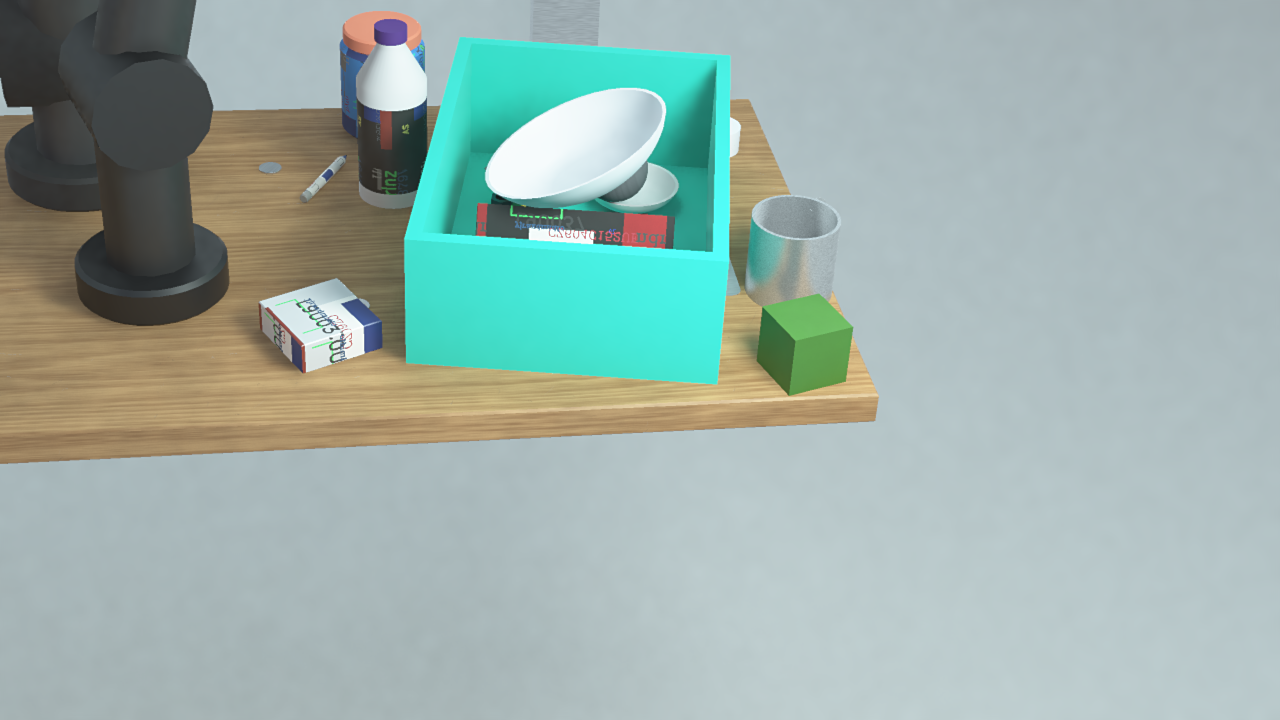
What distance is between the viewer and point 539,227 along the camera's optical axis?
5.553ft

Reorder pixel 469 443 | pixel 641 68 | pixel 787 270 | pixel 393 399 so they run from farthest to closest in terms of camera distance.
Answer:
pixel 469 443
pixel 641 68
pixel 787 270
pixel 393 399

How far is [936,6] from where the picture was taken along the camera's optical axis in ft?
14.78

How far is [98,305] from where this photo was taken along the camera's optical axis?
1.67 metres

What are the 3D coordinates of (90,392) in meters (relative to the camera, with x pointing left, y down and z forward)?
(0.442, 0.026, 1.589)

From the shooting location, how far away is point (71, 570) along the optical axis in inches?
108.28

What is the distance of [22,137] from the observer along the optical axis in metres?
1.86

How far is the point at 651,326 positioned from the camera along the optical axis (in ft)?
5.30

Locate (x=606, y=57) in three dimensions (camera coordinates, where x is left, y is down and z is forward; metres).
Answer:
(0.032, -0.289, 1.886)

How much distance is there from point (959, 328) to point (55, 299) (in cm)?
199.2

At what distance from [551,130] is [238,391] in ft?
1.25

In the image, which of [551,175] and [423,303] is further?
[551,175]

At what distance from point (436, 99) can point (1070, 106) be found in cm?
131.4

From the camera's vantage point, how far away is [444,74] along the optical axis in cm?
408.2

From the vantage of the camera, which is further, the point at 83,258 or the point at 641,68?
the point at 641,68

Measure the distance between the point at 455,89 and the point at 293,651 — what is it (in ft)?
3.59

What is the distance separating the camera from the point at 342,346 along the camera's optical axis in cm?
163.6
